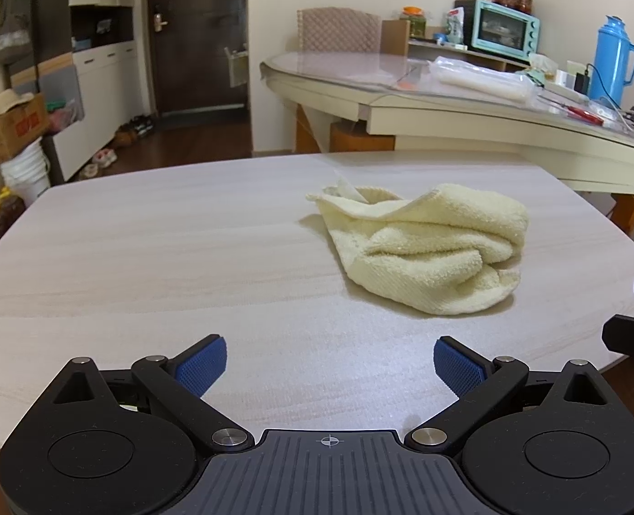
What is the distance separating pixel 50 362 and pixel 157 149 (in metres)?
2.52

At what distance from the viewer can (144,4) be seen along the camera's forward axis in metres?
2.24

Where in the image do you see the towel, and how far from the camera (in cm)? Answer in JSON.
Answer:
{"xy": [424, 252], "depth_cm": 23.5}

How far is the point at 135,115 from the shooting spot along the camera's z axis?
2.64 m

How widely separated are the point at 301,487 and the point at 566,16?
2.04m

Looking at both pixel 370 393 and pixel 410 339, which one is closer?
pixel 370 393

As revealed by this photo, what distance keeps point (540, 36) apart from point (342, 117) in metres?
1.78

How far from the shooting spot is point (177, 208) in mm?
332

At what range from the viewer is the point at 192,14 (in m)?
2.46

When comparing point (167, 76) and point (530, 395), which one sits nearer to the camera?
point (530, 395)

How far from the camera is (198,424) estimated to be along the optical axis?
0.06 metres

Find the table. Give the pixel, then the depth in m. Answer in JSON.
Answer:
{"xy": [147, 247], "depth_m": 0.276}

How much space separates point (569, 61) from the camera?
0.81 meters

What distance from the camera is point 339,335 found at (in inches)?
8.05

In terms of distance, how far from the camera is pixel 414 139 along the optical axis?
0.46 m

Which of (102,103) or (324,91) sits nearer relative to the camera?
(324,91)

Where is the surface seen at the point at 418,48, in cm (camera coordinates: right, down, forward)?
(53.2, -112.1, 150.9)

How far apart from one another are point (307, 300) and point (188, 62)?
339.5cm

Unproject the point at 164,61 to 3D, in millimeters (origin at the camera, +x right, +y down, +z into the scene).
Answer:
(-1517, -1914, 2691)
